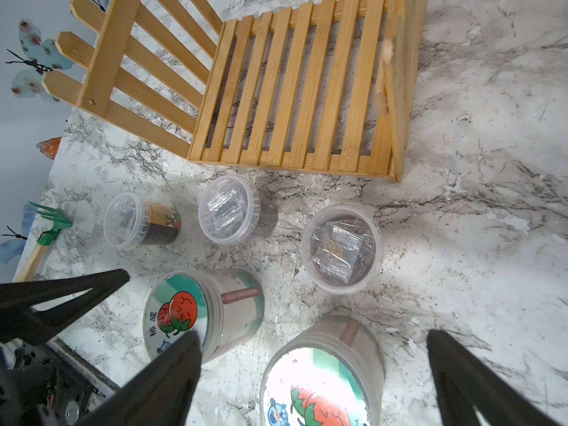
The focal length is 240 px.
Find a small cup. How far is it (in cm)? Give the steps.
Position in the image: (141, 222)
Edges: (142, 197), (142, 244)
Size in the image = 244 - 197 = 47 px
True size ~ 5.6 cm
Depth = focal length * true size / size in the image = 240 * 5.6 / 47 = 28.6 cm
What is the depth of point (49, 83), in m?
0.208
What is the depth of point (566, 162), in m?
0.205
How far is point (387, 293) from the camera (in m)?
0.237
